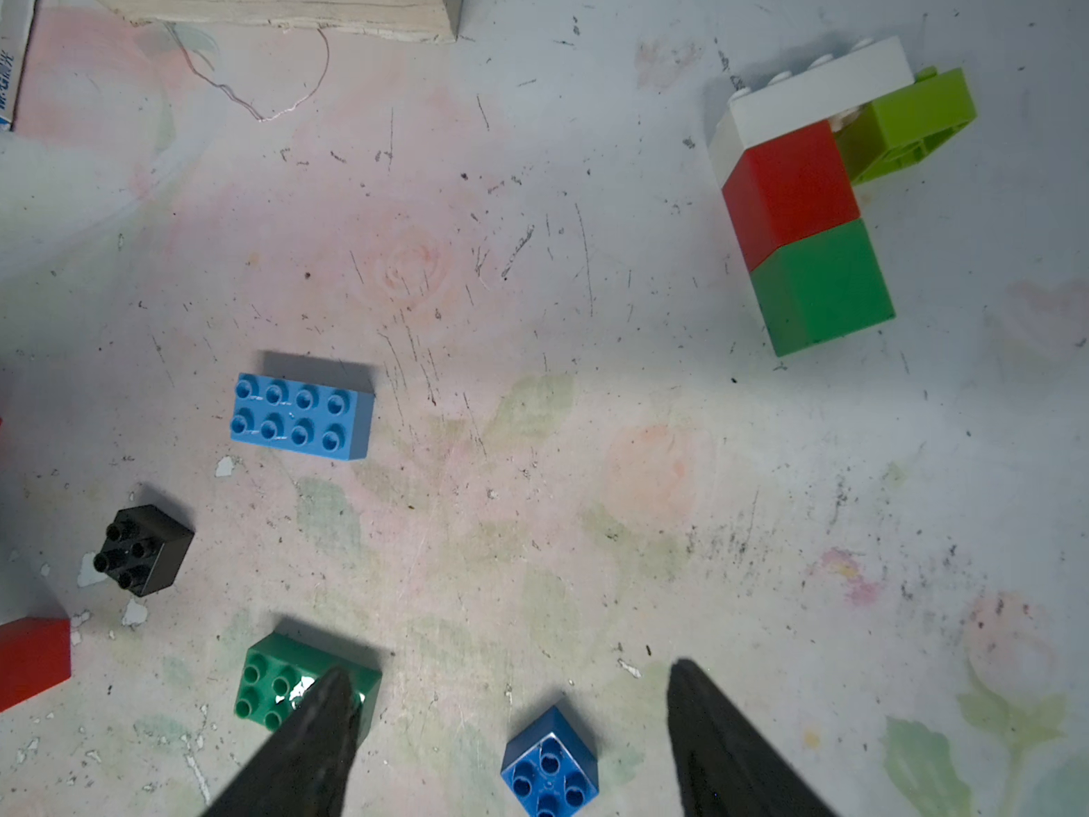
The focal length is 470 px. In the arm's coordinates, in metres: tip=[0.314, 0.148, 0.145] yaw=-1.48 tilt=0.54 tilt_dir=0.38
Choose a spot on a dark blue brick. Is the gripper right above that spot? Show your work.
Dark blue brick: pixel (547, 765)
Spot straight below the gripper: (548, 542)
Offset right in the picture ≈ 0.001 m
Offset up in the picture ≈ -0.087 m
Picture right, in the arm's axes = (cos(yaw), sin(yaw)) = (cos(-1.48), sin(-1.48)) = (0.091, -0.996)
Picture up, in the arm's axes = (-sin(yaw), cos(yaw)) = (0.996, 0.091)
Move = offset right × picture right + offset up × picture up = 0.001 × (0.091, -0.996) + (-0.087) × (0.996, 0.091) = (-0.087, -0.009) m
Goal = tip + move = (0.314, 0.148) + (-0.087, -0.009) = (0.227, 0.139) m
Distance to move = √((-0.087)² + (-0.009)²) = 0.087 m
Lined up (within 0.02 m)? 0.087 ≥ 0.02, so no
